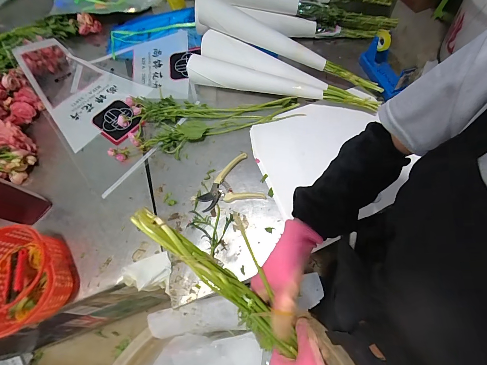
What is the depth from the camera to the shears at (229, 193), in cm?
65.2
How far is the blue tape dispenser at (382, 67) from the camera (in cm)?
77.6
